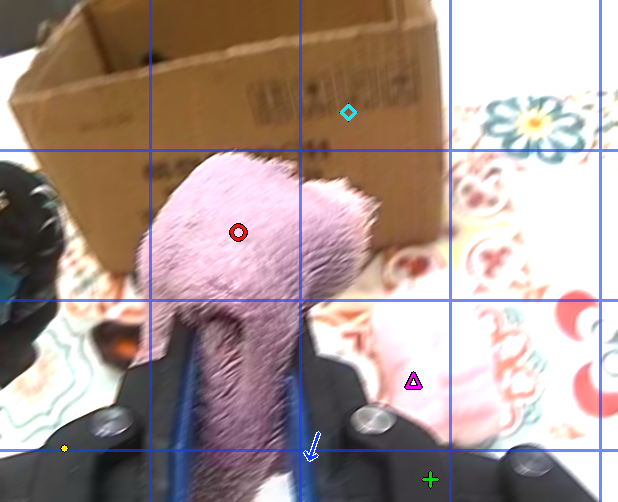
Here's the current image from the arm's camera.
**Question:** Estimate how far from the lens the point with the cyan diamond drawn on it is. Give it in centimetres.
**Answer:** 25.3 centimetres.

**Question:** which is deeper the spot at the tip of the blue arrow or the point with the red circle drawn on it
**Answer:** The point with the red circle drawn on it.

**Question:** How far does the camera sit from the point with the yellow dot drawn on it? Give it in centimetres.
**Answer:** 7.2 centimetres.

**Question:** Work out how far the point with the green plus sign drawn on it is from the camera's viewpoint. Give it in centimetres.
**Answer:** 7.1 centimetres.

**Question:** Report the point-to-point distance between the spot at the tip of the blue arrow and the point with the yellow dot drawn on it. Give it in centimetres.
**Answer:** 3.8 centimetres.

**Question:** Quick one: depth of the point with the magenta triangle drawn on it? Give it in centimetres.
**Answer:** 23.5 centimetres.

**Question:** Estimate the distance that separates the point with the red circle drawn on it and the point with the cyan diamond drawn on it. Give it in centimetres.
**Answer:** 15.2 centimetres.

